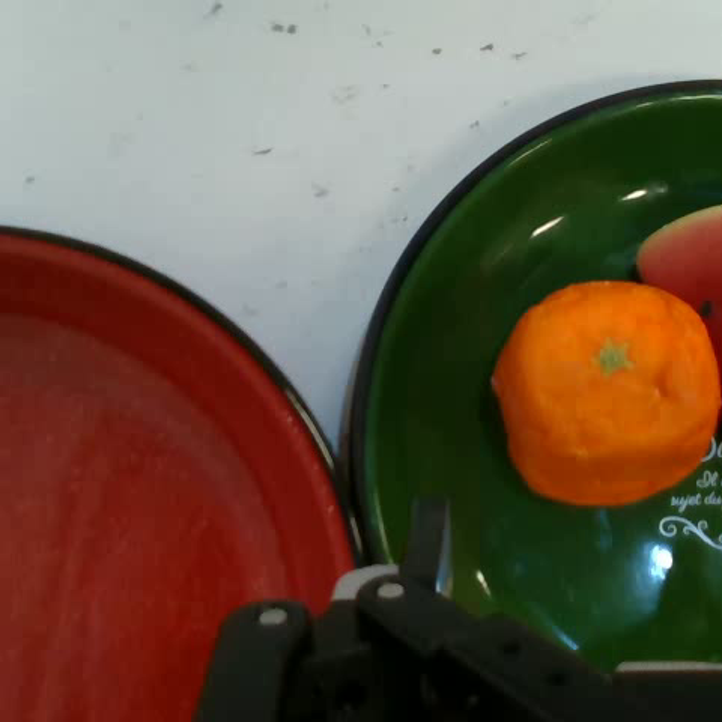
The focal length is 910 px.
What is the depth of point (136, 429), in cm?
27.6
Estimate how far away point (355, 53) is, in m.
0.322
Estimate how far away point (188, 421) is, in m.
0.271
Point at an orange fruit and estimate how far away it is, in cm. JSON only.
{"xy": [605, 376], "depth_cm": 23.7}
